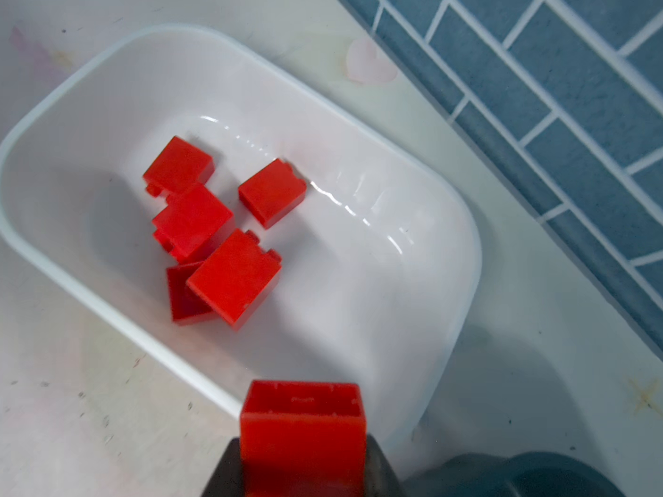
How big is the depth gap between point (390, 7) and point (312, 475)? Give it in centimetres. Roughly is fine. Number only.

27

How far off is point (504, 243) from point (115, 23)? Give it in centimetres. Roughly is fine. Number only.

37

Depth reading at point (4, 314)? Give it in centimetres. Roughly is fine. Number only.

17

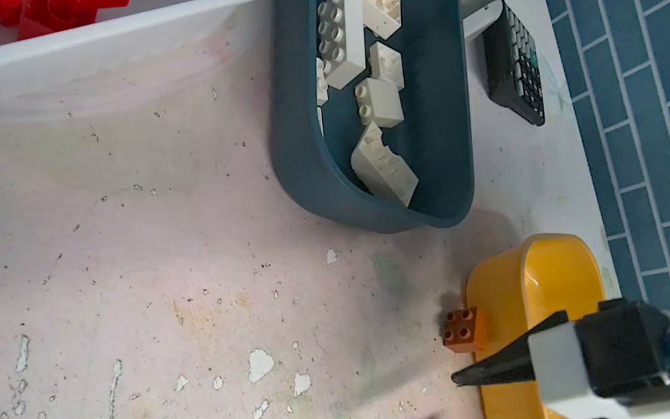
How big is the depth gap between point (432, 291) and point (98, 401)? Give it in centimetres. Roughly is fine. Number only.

20

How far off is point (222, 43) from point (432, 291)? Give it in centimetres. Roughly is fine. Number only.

26

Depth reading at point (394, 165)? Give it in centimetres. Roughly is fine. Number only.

39

